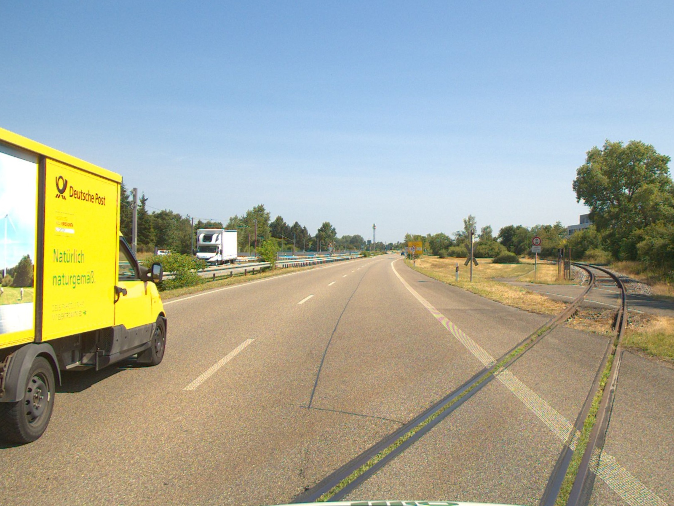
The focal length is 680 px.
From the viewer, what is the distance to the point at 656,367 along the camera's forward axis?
8.52 m

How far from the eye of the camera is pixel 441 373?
8.11m

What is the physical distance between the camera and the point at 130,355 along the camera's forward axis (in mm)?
7675

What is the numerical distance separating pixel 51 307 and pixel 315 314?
9.54 metres

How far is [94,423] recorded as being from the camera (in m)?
5.90

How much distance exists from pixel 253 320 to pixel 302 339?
9.57 feet

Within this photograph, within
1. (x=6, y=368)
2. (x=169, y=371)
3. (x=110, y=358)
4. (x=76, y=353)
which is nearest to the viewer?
(x=6, y=368)

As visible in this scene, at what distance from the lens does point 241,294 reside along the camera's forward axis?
21503mm

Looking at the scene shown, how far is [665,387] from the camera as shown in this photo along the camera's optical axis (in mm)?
7296

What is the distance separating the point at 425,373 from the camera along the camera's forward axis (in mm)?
8105

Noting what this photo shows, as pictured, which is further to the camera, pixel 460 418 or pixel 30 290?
pixel 460 418

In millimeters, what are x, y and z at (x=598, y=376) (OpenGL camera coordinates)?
(3092, -1393, -7925)

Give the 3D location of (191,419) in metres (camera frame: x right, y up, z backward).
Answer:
(-1.26, -1.38, -6.00)

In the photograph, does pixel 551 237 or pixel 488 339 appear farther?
pixel 551 237

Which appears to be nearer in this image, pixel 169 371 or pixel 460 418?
pixel 460 418

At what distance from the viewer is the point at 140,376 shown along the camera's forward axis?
7.86 metres

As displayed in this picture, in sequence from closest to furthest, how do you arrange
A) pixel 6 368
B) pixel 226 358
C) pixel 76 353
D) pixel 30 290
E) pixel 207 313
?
pixel 30 290, pixel 6 368, pixel 76 353, pixel 226 358, pixel 207 313

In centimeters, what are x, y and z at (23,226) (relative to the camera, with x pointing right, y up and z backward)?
(-229, 19, -508)

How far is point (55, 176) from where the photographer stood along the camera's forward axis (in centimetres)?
562

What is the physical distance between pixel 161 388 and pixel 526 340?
20.0ft

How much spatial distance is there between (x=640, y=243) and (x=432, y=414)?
75483 mm

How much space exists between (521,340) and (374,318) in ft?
13.3

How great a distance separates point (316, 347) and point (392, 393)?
10.9 ft
